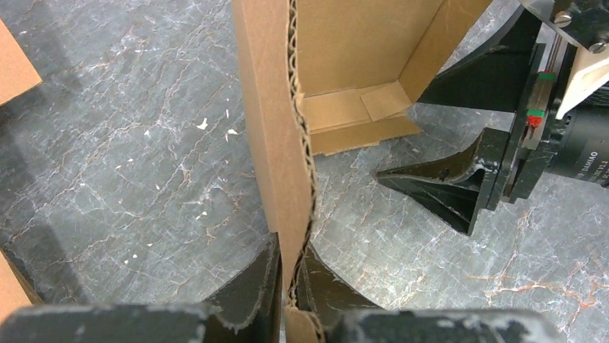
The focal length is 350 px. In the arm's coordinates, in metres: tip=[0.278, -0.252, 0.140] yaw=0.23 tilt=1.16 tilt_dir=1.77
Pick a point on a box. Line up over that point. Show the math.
Box: pixel (343, 59)
Spot straight below the gripper: (287, 241)
Gap right in the image: about 0.046 m
Gap up in the image: about 0.149 m
Image right, in the arm's axes = (cos(yaw), sin(yaw)) = (cos(0.23), sin(0.23)) = (0.974, 0.228)
Image up, in the arm's axes = (-sin(yaw), cos(yaw)) = (-0.228, 0.974)
Move = gap right * image right + gap up * image up = 0.046 * (0.974, 0.228) + 0.149 * (-0.228, 0.974) = (0.011, 0.156) m
New position = tip + move = (0.278, -0.252) + (0.011, 0.156) = (0.289, -0.096) m
Length of the move = sqrt(0.011^2 + 0.156^2) = 0.156 m
Lined up to begin with (within 0.02 m)? 0.156 >= 0.02, so no
